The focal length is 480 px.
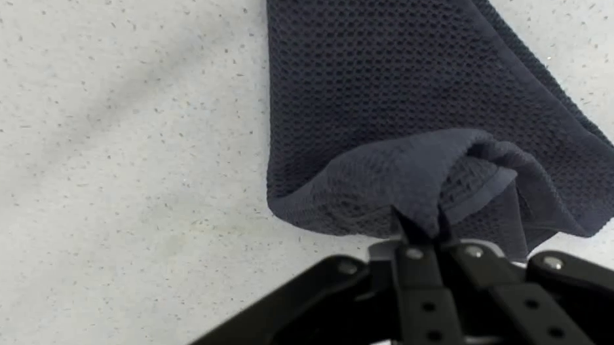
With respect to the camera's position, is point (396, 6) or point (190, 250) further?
point (190, 250)

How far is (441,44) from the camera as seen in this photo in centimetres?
27.3

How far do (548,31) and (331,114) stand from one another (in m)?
0.134

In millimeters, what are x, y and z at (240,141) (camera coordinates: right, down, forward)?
(-43, -21, 317)

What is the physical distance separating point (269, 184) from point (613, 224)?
0.824 ft

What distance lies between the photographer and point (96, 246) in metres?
0.370

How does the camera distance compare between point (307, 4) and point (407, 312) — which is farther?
point (307, 4)

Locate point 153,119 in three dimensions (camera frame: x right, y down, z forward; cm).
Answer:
(-9.8, -3.4, 31.2)

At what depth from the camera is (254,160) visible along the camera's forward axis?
0.324 metres

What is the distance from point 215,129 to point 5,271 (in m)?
0.218

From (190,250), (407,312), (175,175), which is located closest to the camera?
(407,312)

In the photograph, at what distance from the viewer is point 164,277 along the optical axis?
0.384m

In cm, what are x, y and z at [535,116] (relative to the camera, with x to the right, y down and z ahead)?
(14.0, -3.4, 28.8)

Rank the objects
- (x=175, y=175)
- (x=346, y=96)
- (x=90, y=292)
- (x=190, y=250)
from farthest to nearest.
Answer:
1. (x=90, y=292)
2. (x=190, y=250)
3. (x=175, y=175)
4. (x=346, y=96)

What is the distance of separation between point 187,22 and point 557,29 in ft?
0.697

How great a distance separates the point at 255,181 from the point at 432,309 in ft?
0.808

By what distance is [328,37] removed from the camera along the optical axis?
272mm

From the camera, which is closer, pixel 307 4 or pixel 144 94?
pixel 307 4

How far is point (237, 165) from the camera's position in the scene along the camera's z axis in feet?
1.072

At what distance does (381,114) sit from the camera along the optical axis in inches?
11.71

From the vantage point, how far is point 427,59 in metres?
0.278

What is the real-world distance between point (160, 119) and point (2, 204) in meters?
0.142

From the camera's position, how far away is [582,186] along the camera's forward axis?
313 millimetres
